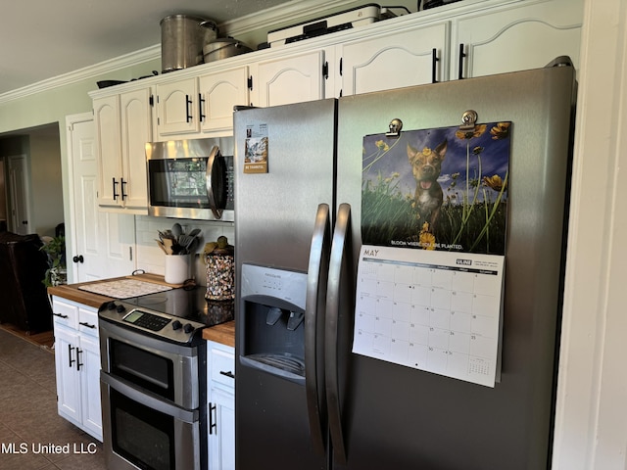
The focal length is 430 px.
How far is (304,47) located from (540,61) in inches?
36.9

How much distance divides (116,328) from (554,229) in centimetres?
197

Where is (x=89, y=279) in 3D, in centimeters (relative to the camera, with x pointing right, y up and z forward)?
(-195, -39, 370)

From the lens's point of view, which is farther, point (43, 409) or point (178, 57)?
point (43, 409)

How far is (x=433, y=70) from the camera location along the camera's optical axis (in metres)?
1.52

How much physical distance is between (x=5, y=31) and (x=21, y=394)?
261cm

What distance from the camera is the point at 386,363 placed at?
1.13 meters

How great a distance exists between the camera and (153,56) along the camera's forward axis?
9.93 feet

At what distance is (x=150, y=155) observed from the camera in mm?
2459

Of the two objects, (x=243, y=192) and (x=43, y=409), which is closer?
(x=243, y=192)

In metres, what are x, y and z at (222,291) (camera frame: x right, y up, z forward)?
(-0.49, -0.31, 2.31)

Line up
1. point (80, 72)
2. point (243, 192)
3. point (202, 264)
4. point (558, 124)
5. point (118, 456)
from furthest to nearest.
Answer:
point (80, 72) → point (202, 264) → point (118, 456) → point (243, 192) → point (558, 124)

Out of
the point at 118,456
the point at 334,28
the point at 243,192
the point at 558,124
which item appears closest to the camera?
the point at 558,124

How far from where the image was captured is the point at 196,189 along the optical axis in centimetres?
226

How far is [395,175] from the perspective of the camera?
1.08 metres

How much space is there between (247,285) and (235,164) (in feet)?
1.36

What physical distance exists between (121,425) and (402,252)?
6.20 ft

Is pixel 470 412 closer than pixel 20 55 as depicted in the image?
Yes

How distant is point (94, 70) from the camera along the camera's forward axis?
3498 millimetres

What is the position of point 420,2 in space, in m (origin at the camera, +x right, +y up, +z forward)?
(0.42, 0.90, 1.65)

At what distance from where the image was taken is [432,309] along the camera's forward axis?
1022 millimetres

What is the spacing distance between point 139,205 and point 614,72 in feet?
8.19

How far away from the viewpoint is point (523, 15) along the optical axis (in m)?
1.37
